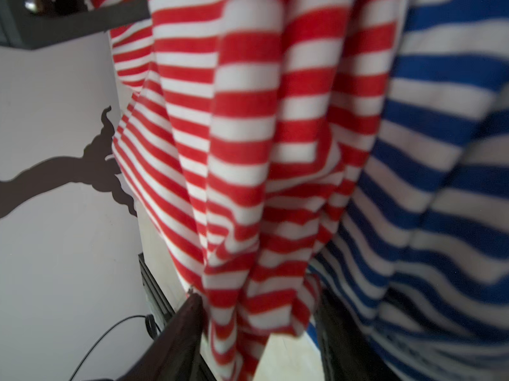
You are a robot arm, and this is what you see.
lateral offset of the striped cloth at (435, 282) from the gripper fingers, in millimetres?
Something like 54 mm right.
